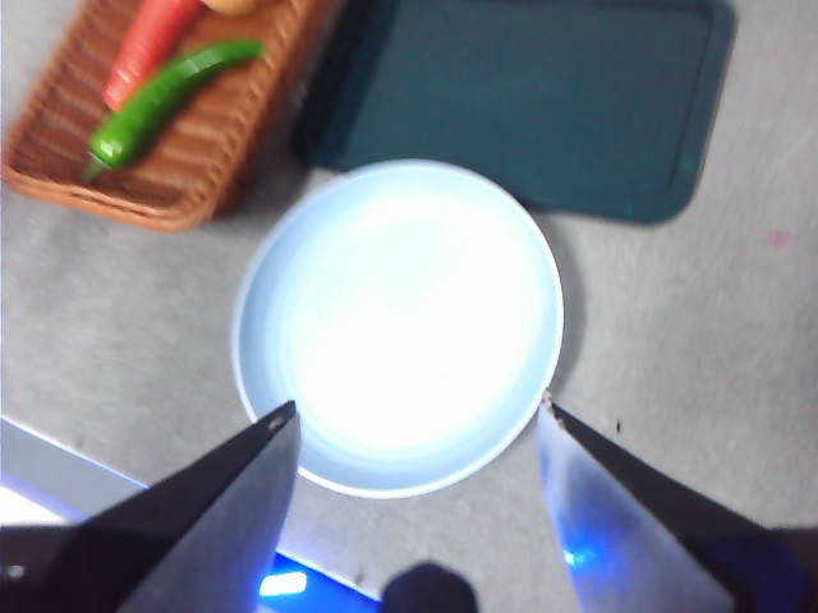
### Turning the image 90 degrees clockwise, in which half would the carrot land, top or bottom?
top

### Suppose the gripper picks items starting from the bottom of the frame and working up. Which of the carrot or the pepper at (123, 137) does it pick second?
the carrot

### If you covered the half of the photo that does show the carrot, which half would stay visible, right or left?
right

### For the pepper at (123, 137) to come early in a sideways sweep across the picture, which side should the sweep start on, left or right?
left

